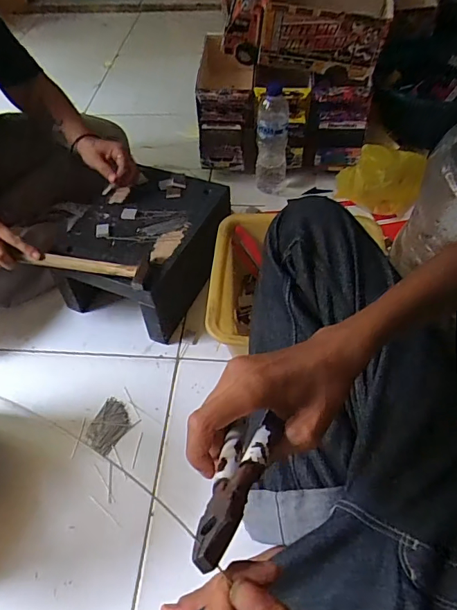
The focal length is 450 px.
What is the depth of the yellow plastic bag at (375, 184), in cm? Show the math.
Opposite edges: (339, 171), (419, 189)
Actual size: about 17.6 cm
Size in the image = sqrt((419 - 339)^2 + (189 - 171)^2) = 82 px
Depth = focal length * actual size / size in the image = 450 * 17.6 / 82 = 96.6 cm
